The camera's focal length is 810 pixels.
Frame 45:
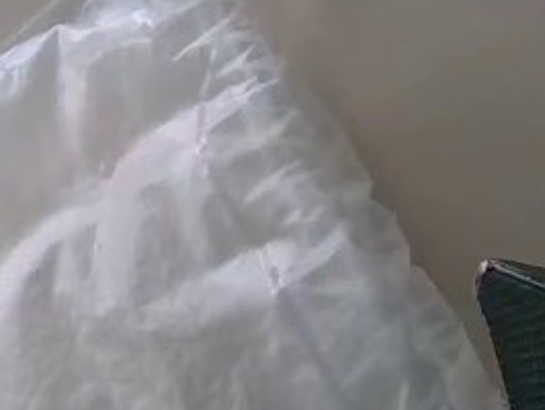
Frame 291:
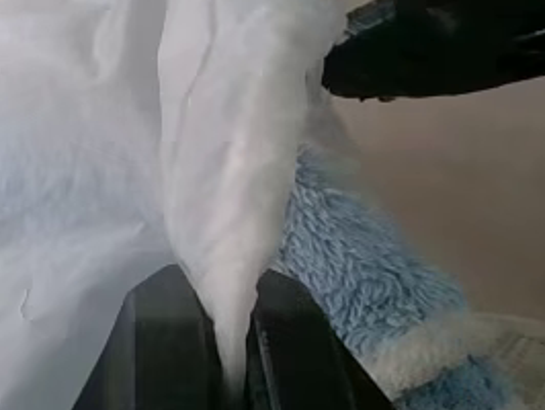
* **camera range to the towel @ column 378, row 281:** 10.2 centimeters
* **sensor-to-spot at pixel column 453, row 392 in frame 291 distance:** 10.2 centimeters
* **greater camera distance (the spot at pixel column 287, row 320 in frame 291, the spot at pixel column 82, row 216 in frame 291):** the spot at pixel column 82, row 216 in frame 291
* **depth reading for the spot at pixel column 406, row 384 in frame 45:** 13.5 centimeters
